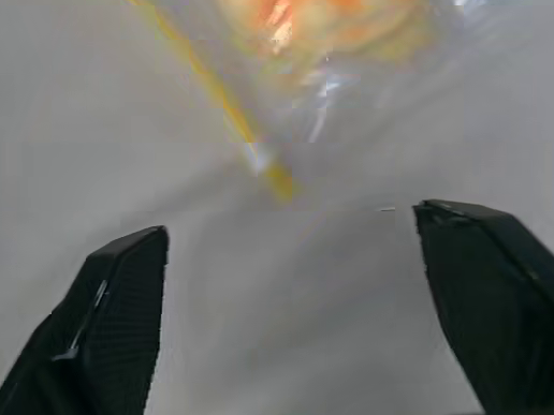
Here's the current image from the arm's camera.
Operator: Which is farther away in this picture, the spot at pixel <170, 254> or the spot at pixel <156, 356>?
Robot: My answer is the spot at pixel <170, 254>.
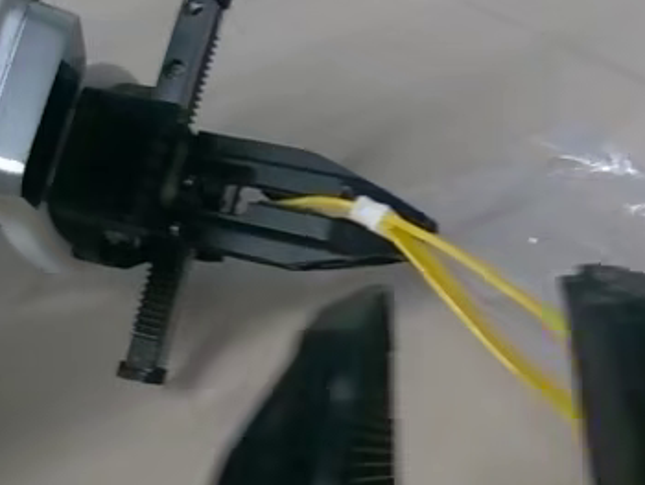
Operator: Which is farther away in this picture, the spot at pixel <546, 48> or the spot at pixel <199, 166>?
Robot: My answer is the spot at pixel <546, 48>.
